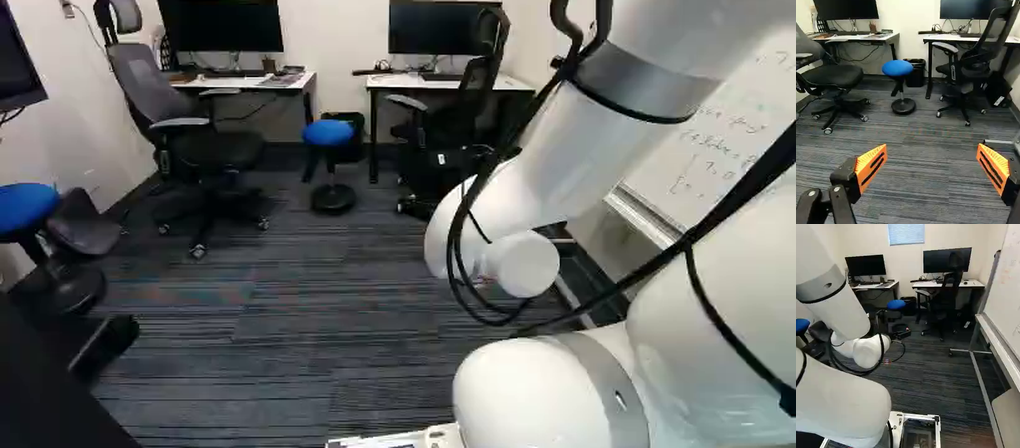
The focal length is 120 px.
What depth would a depth sensor at the camera report for the point at <797, 105>? I need it in m.
=> around 1.93 m
Quick one: depth of the point at <899, 22>? I need it in m.
=> around 1.87 m
distance camera the point at <920, 110>
I need it in m.
=> around 1.64 m
What's the camera's distance to the point at <859, 134>? I need it in m.
=> around 1.41 m
